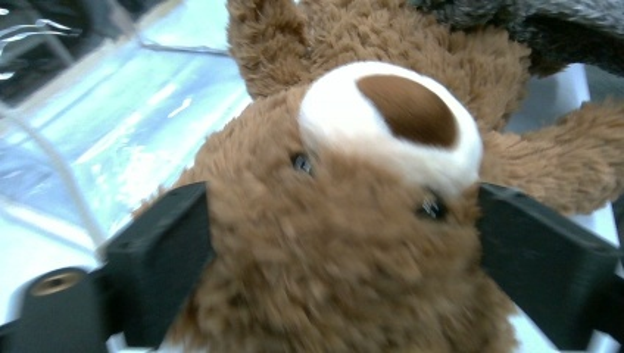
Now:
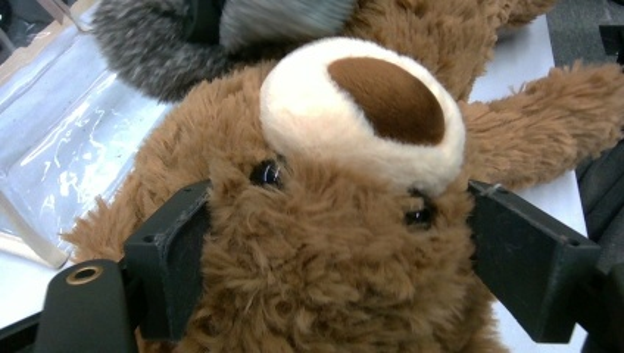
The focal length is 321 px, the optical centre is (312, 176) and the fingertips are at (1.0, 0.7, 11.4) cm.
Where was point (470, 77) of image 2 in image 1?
[503, 110]
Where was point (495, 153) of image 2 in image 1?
[528, 180]
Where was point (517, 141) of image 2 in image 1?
[550, 169]
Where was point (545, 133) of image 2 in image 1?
[579, 161]
